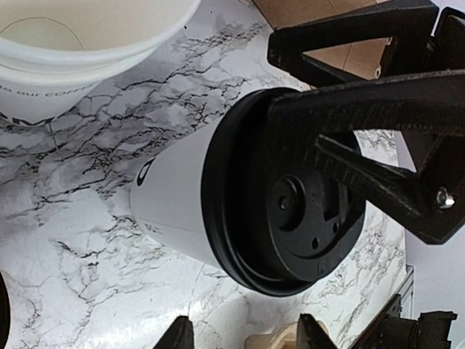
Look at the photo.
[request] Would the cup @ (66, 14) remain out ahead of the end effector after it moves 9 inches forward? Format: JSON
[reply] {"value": false}
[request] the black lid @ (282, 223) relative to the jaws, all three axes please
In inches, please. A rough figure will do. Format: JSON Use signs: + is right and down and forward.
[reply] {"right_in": 1, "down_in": -1, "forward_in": 1}
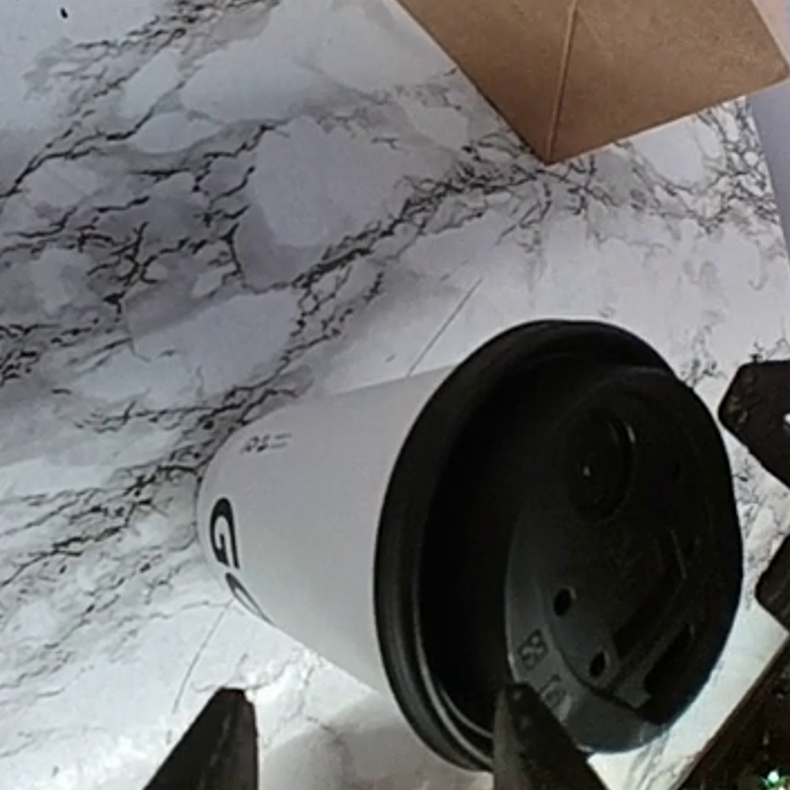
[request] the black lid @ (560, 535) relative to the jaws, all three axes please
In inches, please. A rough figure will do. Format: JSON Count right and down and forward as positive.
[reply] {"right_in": 1, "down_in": 0, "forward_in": 1}
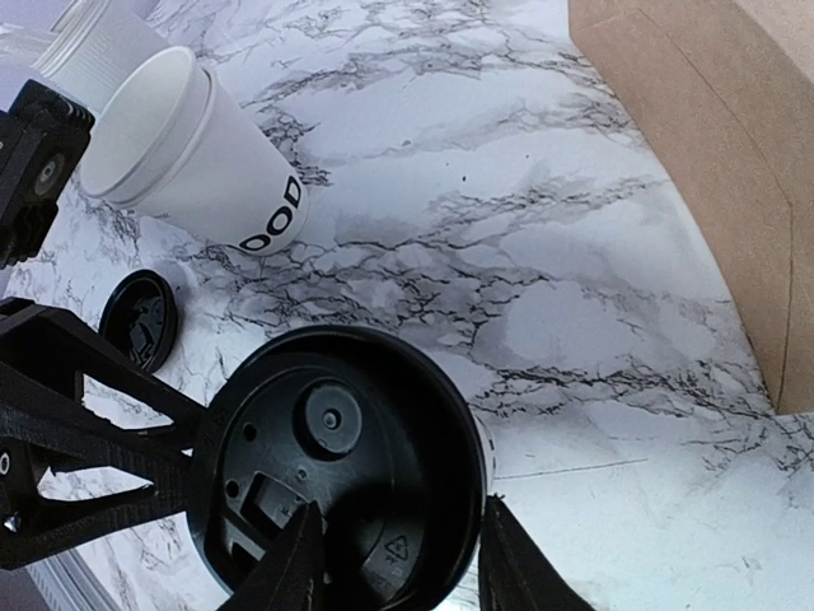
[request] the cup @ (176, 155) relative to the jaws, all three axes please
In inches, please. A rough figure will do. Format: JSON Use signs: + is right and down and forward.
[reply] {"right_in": -4, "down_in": -3, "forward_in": 5}
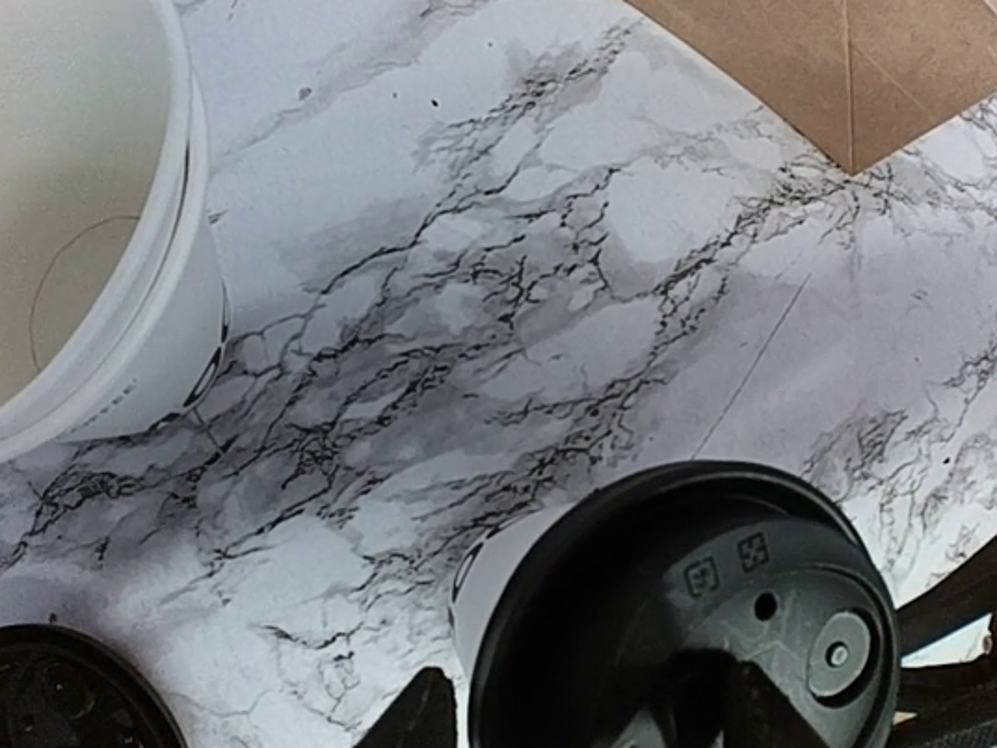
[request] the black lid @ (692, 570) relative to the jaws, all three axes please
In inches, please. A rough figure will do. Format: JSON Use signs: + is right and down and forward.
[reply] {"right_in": 1, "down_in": -1, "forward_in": 0}
